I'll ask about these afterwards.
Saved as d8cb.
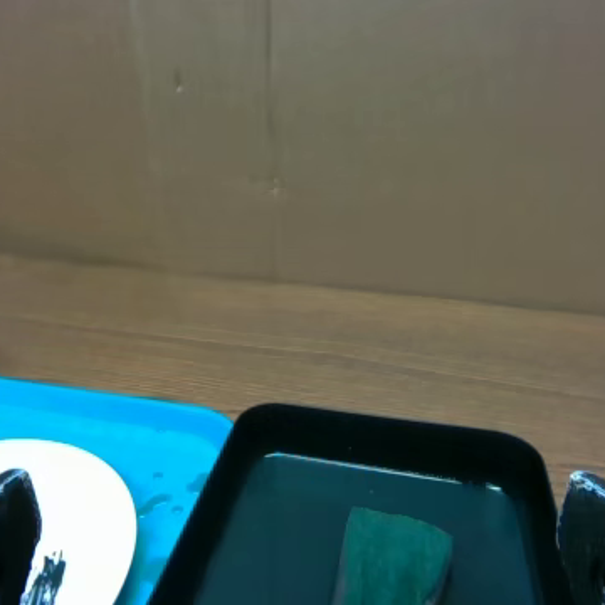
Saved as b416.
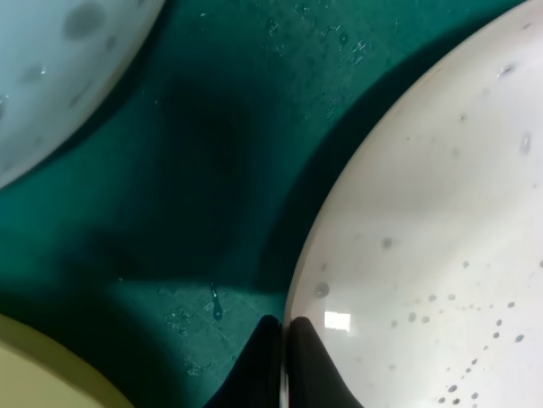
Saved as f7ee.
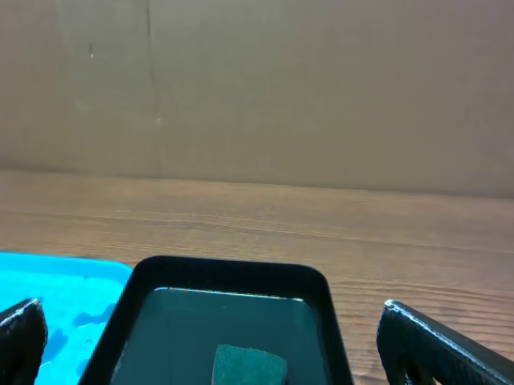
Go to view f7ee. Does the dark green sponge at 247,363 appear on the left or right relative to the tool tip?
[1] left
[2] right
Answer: 2
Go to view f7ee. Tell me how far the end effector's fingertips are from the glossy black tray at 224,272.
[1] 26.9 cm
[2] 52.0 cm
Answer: 1
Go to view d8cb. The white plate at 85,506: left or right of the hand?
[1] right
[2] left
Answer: 2
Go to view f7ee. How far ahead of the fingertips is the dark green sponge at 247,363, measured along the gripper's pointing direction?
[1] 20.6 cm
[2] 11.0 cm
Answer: 2
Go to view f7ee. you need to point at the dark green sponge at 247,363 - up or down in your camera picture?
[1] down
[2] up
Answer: 1
